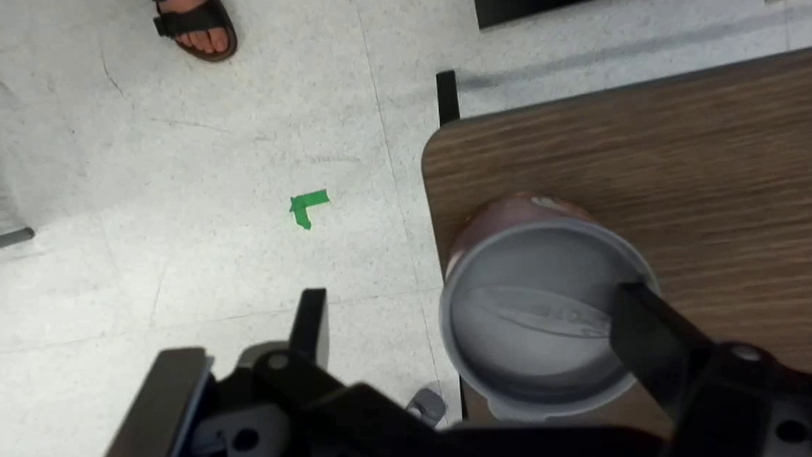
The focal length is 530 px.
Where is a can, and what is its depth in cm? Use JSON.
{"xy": [538, 312], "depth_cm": 15.1}
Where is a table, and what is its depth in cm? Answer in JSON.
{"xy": [735, 205], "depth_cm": 18.4}
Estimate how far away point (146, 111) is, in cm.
97.7
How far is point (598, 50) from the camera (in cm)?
80.0
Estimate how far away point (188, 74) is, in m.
0.941
